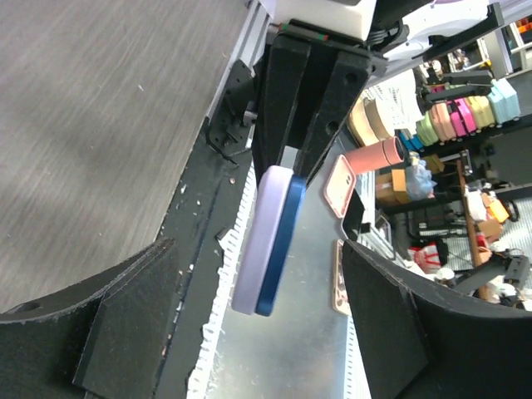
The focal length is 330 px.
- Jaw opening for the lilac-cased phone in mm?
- roughly 12 mm
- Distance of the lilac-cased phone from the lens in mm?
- roughly 152 mm
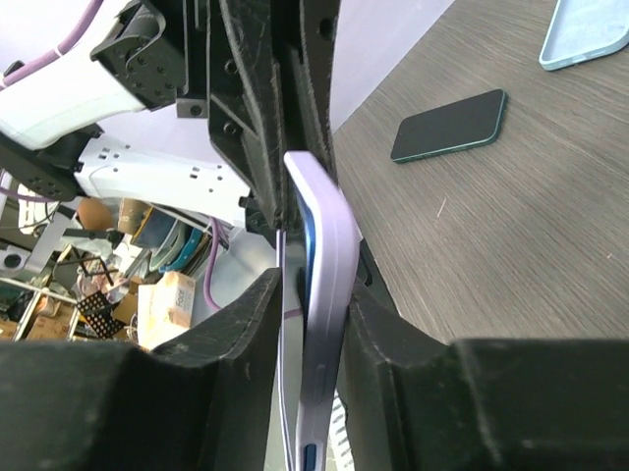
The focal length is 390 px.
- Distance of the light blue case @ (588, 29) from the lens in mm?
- roughly 373 mm
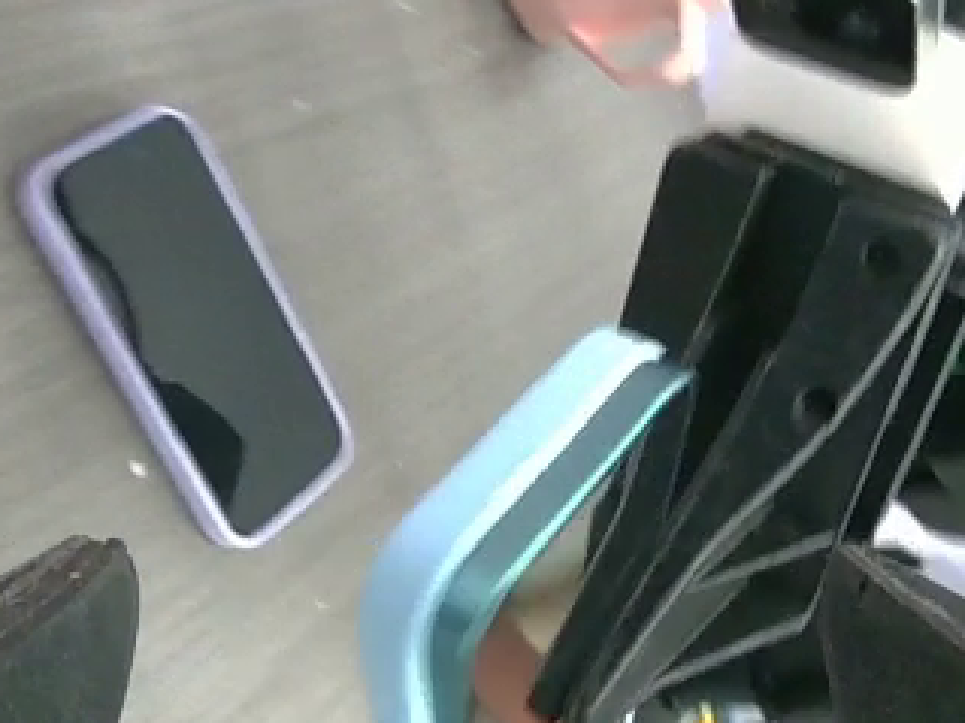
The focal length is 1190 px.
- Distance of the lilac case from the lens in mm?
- roughly 375 mm
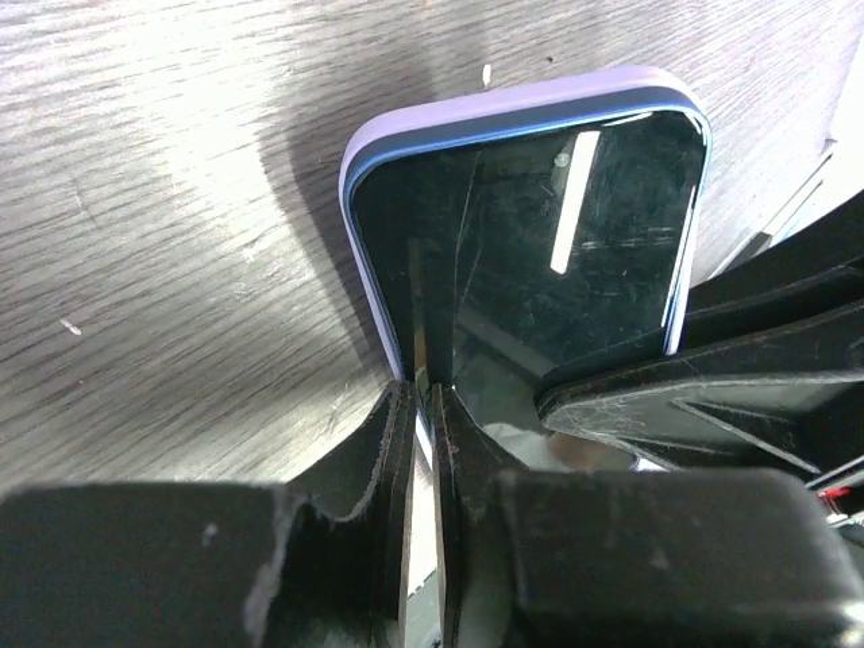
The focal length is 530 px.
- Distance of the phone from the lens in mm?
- roughly 109 mm
